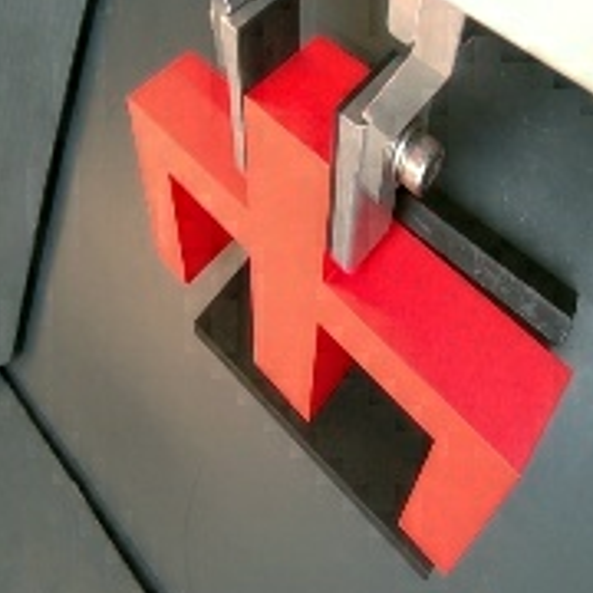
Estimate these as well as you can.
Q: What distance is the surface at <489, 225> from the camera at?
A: approx. 19.6 cm
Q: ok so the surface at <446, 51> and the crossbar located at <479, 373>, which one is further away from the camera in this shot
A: the crossbar located at <479, 373>
